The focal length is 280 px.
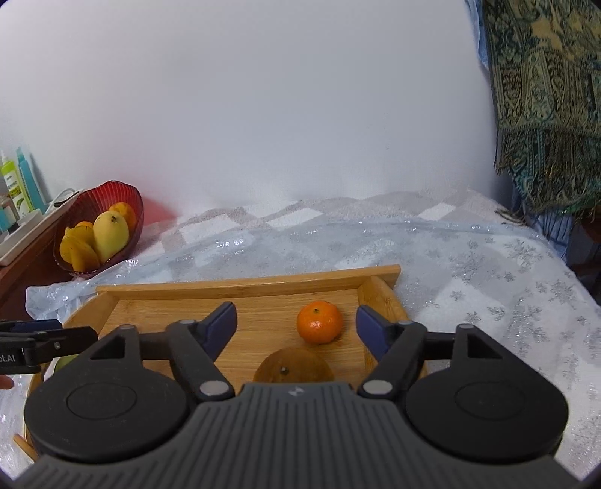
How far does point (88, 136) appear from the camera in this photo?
0.492 metres

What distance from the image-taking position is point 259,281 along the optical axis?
0.922 feet

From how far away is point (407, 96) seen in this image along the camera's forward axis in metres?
0.437

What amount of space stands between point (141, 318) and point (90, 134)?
501 millimetres

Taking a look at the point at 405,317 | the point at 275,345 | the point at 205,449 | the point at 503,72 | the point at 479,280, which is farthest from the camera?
the point at 503,72

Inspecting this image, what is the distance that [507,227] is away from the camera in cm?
32.3

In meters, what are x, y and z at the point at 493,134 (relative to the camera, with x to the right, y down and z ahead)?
(0.405, -0.216, 0.448)

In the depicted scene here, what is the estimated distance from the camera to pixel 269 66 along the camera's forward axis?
16.76 inches

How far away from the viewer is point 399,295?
0.863 feet

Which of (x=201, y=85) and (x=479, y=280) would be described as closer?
(x=479, y=280)

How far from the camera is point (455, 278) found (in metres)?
0.267

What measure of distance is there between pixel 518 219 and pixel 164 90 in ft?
2.247

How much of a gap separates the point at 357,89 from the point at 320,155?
0.143m

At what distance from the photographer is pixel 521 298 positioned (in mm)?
219

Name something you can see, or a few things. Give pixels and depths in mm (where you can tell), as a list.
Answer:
- wooden tray (245, 283): 282 mm
- glittery cloth (470, 270): 272 mm
- small orange tangerine (320, 323): 211 mm
- red glass bowl (108, 195)
- brownish round fruit (293, 364): 159 mm

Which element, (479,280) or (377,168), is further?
(377,168)

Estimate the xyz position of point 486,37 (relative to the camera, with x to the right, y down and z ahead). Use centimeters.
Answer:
(34.0, -36.1, 31.3)

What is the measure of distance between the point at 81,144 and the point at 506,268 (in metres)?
0.849
